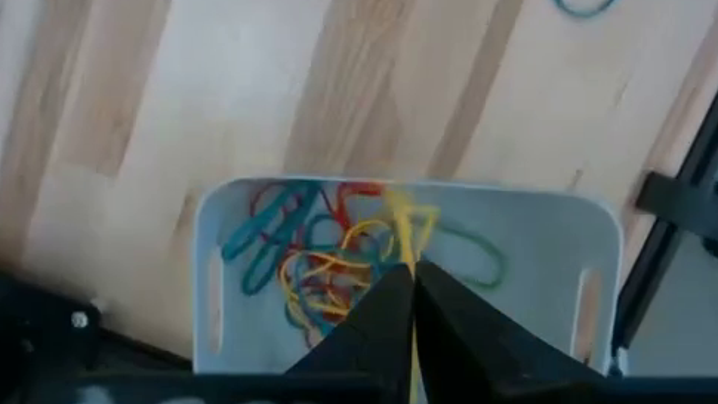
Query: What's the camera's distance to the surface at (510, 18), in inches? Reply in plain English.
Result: The depth of the surface at (510, 18) is 11.0 inches.
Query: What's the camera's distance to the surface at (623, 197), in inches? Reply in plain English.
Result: The depth of the surface at (623, 197) is 11.6 inches.
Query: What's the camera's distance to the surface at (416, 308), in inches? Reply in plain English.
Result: The depth of the surface at (416, 308) is 3.5 inches.
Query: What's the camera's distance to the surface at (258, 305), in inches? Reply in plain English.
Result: The depth of the surface at (258, 305) is 12.0 inches.
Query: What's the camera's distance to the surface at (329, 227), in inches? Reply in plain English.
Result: The depth of the surface at (329, 227) is 11.7 inches.
